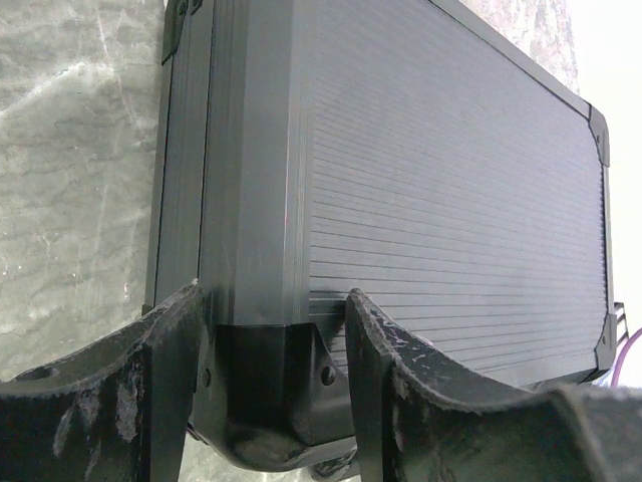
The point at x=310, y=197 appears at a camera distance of 5.6 inches.
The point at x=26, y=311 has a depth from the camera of 6.5 inches.
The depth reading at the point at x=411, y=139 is 7.2 inches.
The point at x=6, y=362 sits 6.3 inches from the camera.
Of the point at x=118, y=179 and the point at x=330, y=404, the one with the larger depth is the point at x=118, y=179.
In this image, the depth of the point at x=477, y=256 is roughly 8.5 inches.
